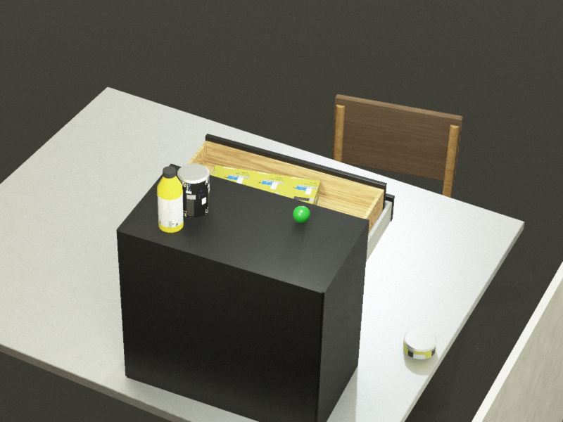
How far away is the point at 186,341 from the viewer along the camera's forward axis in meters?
3.515

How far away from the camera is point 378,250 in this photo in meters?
4.088

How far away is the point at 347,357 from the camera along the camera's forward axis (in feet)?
11.825

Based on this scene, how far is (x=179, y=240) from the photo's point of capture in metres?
3.366

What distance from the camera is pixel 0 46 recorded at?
659.1 centimetres

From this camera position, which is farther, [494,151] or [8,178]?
[494,151]

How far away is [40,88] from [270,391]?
10.361 ft

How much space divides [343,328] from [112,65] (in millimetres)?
3258

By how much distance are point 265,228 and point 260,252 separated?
89 millimetres

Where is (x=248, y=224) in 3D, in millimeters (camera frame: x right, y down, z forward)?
(-77, 30, 3419)

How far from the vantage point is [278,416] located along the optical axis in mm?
3537

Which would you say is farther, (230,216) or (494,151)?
(494,151)

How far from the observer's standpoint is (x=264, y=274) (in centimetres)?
328.2

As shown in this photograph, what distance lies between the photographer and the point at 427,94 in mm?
6368

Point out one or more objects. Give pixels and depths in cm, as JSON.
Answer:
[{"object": "ball", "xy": [301, 214], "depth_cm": 339.9}]

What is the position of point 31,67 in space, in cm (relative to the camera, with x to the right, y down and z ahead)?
(-109.4, -62.9, 646.4)

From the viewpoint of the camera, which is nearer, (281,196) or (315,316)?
(315,316)

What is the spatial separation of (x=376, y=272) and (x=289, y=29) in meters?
2.919
